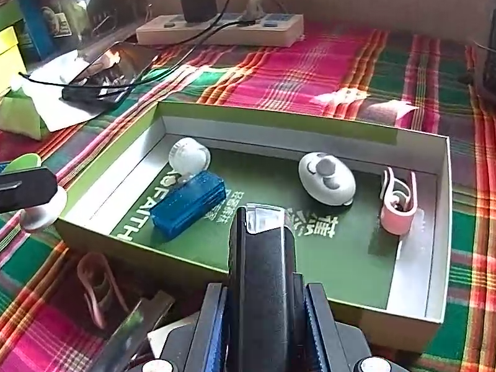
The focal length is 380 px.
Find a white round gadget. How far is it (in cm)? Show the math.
Position in the image: (326, 179)
Opposite edges: (300, 179), (354, 179)
Apparent span = 354 − 300 = 54 px
Actual span ≈ 3.7 cm
Distance = focal length × actual span / apparent span = 380 × 3.7 / 54 = 26.0 cm
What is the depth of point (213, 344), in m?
0.090
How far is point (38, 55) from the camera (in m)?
0.594
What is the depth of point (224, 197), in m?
0.266
